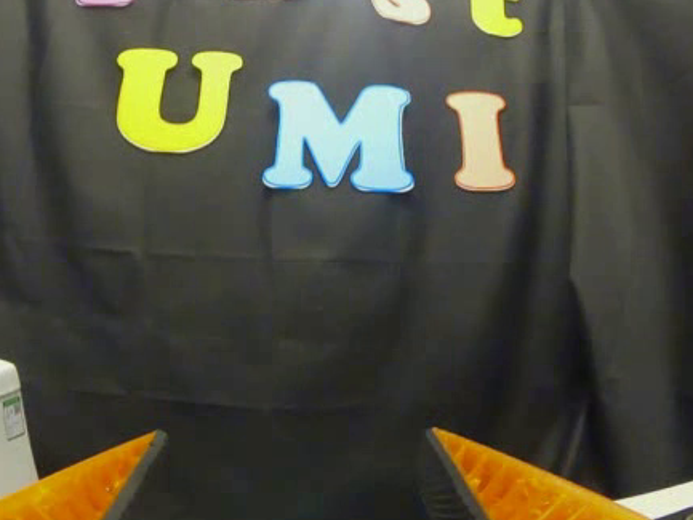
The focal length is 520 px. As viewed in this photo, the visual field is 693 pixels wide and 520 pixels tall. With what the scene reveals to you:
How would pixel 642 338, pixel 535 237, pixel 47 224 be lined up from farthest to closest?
pixel 535 237
pixel 47 224
pixel 642 338

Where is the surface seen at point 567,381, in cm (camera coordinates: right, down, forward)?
(52.6, 33.8, 114.6)

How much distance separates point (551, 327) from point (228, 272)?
776 millimetres

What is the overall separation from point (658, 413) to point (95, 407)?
119.0cm

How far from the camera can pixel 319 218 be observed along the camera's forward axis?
3.917ft

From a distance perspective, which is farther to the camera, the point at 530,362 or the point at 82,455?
the point at 530,362

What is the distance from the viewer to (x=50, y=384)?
1042mm

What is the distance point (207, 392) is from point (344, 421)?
1.031 feet

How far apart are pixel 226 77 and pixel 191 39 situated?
18.1cm

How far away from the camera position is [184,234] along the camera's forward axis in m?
1.141

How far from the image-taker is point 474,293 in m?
1.228

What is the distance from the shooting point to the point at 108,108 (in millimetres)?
1160

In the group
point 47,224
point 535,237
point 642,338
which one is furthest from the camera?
point 535,237

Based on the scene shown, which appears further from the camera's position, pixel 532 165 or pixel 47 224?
pixel 532 165

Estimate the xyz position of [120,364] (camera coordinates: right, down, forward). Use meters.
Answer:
(-0.498, 0.276, 1.078)

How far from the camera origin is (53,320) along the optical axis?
106.5cm

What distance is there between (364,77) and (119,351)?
0.982 m

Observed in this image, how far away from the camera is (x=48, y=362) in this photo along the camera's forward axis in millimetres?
1048

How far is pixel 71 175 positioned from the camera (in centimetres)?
111.0

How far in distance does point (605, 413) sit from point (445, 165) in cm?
77.0

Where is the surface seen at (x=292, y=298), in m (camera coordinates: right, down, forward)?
(-0.119, 0.099, 1.154)

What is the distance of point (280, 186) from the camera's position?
3.912 ft
